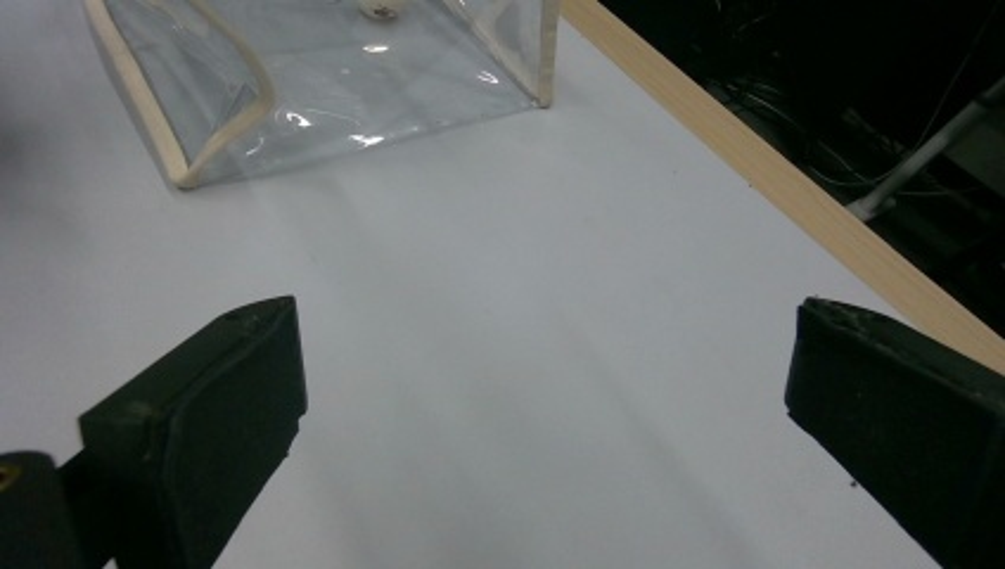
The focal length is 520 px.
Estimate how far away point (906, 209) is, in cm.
143.2
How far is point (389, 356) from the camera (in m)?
0.236
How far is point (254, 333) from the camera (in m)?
0.075
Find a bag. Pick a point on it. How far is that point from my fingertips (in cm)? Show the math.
Where the fingertips would meet: pixel (542, 313), depth ≈ 11.2 cm
Bag: pixel (340, 50), depth ≈ 36.4 cm
Ahead = object depth - fingertip depth = 36.4 - 11.2 = 25.2 cm
Right of the fingertips ≈ -12.3 cm
Down from the fingertips ≈ -17.2 cm
Distance = √(ahead² + right² + down²) = √(25.2² + (-12.3)² + (-17.2)²) = 32.9 cm
